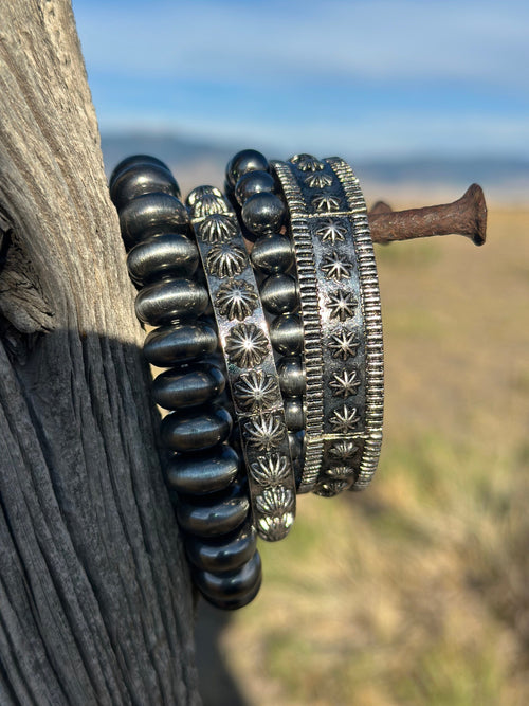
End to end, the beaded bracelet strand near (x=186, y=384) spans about 0.071 m.
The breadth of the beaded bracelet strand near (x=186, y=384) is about 0.011 m.
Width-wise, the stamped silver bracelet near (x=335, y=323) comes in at 0.012 m.
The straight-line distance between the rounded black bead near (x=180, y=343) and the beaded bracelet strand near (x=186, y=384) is 0.006 m.
